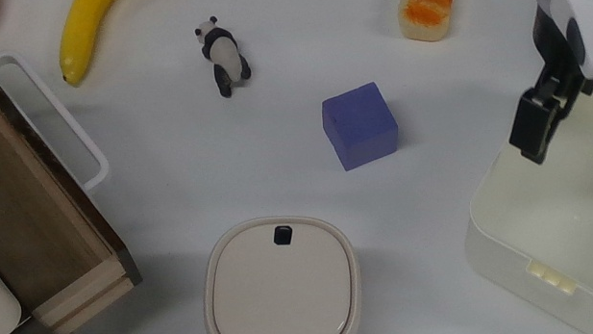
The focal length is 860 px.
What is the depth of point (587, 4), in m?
0.582
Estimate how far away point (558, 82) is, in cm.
68.1
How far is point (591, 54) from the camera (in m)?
0.575
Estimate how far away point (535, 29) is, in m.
0.670
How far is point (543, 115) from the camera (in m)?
0.671
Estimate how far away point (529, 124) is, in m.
0.687
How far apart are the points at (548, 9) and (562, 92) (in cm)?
8.8
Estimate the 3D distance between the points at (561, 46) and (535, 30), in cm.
3.3
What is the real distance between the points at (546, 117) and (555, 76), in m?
0.035
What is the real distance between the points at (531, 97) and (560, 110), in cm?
4.7
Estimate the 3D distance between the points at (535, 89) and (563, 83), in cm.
3.8
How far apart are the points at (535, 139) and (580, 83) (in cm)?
5.8
